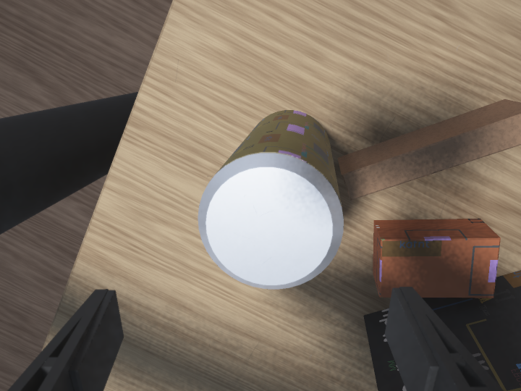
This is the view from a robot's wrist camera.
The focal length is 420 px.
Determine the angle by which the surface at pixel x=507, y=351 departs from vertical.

0°

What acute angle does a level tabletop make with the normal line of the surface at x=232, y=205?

90°

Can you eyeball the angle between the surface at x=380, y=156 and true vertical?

0°

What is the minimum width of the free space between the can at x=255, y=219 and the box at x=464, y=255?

2 inches

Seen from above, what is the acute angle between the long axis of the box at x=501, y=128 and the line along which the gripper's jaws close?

22°

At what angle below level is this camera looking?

71°

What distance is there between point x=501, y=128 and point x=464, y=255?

3 inches

